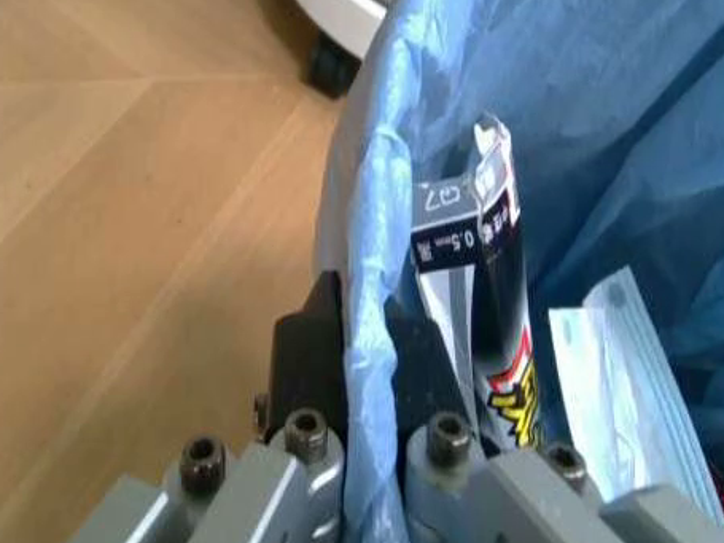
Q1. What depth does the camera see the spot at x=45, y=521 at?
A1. Looks like 35.3 centimeters.

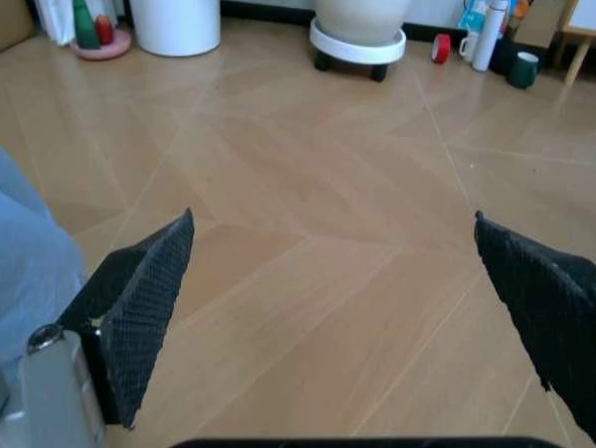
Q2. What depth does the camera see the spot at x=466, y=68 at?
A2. Looks like 146.3 centimeters.

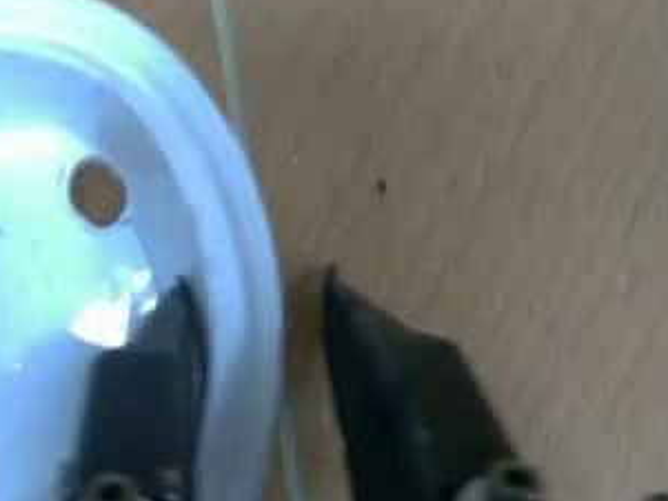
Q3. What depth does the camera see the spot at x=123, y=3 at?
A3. Looks like 15.2 centimeters.

